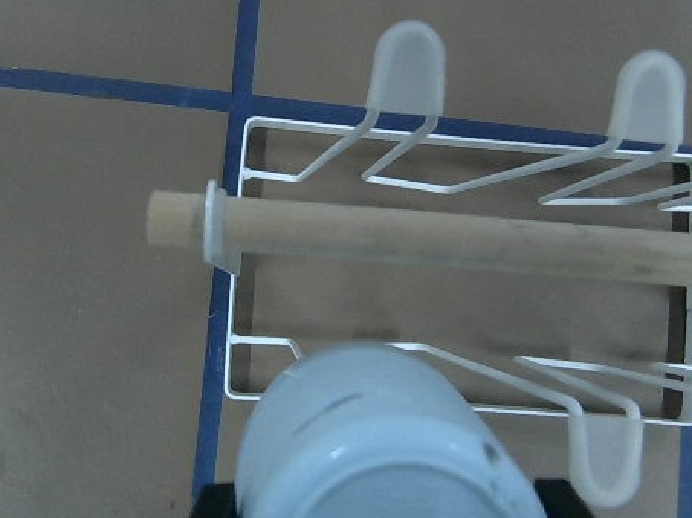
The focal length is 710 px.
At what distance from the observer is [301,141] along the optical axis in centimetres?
33.9

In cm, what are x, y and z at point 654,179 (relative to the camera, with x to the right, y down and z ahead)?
(15.3, -3.9, 35.5)

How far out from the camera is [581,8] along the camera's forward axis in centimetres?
35.5

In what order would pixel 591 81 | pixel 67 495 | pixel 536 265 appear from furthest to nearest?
pixel 591 81 → pixel 67 495 → pixel 536 265

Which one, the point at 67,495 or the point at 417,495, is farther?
the point at 67,495

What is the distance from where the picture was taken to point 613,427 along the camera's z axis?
0.192 meters

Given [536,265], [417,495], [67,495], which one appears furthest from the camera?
[67,495]

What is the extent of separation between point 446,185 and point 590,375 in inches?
4.52

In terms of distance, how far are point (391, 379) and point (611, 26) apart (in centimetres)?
26.7

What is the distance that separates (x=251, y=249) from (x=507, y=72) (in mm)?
226

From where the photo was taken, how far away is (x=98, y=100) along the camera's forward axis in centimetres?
33.3

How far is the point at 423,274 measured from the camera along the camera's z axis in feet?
1.122

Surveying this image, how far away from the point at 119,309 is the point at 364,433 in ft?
0.720

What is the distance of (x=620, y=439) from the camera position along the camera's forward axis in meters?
0.192

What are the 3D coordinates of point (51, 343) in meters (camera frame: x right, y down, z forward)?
(-0.136, 0.039, 0.326)

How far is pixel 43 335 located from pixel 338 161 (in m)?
0.160

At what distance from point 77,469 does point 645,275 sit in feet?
0.862

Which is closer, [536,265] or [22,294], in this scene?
[536,265]

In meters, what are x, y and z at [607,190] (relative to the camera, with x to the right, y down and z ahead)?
(0.129, -0.034, 0.354)

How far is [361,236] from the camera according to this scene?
0.168 m

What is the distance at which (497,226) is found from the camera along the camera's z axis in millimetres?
175

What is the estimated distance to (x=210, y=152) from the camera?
0.336 meters
